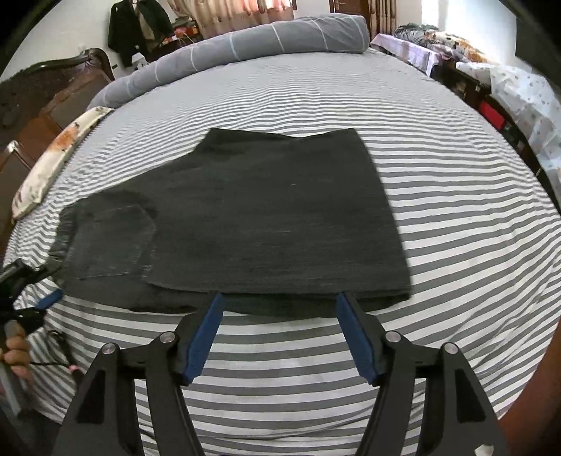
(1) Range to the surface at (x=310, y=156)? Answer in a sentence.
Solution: From the viewpoint of this photo, the surface at (x=310, y=156) is 10.2 inches away.
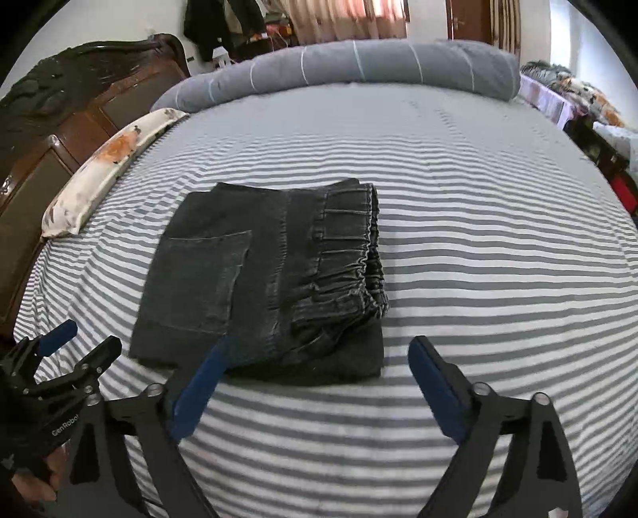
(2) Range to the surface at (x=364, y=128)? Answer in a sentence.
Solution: From the viewpoint of this photo, the surface at (x=364, y=128) is 16.4 inches away.
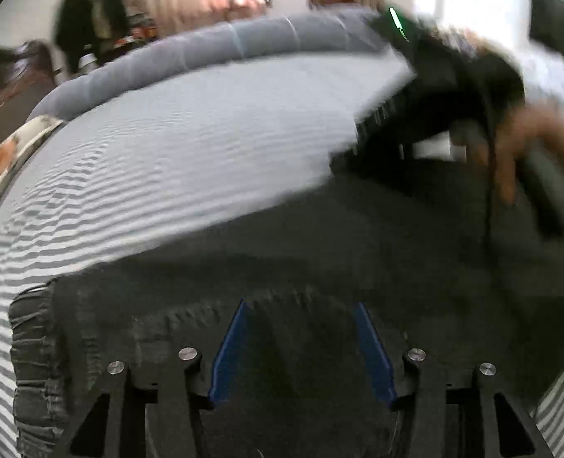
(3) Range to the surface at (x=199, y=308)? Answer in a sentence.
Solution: From the viewpoint of this photo, the surface at (x=199, y=308) is 5.6 inches away.
